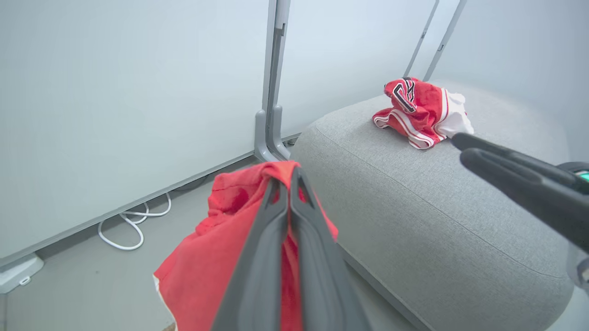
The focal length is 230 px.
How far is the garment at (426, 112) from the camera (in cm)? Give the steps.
Physical span ~ 12.8 cm
Opposite edges: (415, 147), (436, 86)
Apparent span = sqrt((436 - 415)**2 + (147 - 86)**2) = 65 px
Depth = focal length * physical span / apparent span = 230 * 12.8 / 65 = 45.3 cm
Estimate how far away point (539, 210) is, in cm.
9.5
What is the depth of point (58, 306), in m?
0.452
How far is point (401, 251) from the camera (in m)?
0.411
